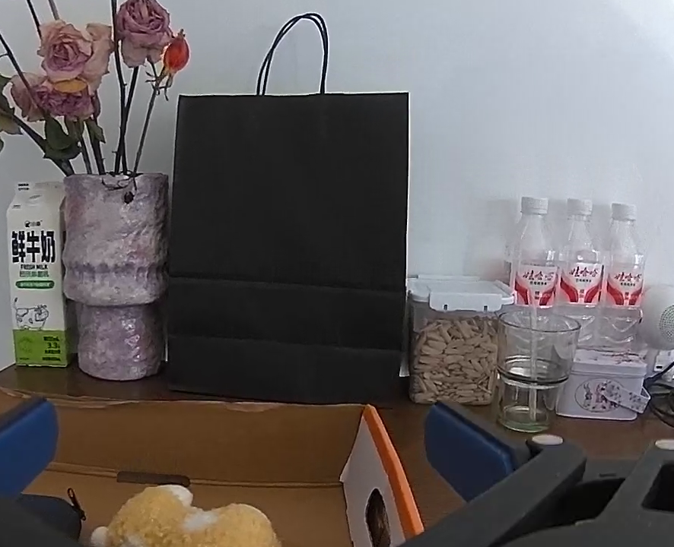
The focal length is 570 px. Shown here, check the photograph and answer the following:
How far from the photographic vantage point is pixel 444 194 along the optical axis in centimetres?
67.4

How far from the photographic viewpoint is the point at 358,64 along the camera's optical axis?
651mm

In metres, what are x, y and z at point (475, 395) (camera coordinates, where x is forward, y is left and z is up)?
(0.599, -0.154, -0.132)

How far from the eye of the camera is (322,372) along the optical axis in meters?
0.596

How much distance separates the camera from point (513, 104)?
649mm

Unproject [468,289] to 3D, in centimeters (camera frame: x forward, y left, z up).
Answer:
(60.4, -14.4, -1.7)

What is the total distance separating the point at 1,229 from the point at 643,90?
91.1 centimetres

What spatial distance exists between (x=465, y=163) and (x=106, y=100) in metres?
0.425

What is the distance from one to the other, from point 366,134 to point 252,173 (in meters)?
0.125

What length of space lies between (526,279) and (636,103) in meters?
0.285

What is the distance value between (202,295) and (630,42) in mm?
625

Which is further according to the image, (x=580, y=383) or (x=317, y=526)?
(x=580, y=383)

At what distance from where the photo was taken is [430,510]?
15.64 inches

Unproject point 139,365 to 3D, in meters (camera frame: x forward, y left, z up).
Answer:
(0.631, 0.229, -0.110)

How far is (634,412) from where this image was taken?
54.9 centimetres

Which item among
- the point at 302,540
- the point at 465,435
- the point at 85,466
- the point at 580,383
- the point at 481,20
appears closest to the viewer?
the point at 465,435

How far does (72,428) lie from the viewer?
397 mm

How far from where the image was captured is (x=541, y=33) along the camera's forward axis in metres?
0.632

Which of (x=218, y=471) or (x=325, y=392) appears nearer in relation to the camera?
(x=218, y=471)

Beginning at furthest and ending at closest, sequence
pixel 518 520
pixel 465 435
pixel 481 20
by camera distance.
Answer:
pixel 481 20 > pixel 465 435 > pixel 518 520

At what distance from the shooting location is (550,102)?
0.645m

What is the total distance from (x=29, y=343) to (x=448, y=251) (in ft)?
1.749
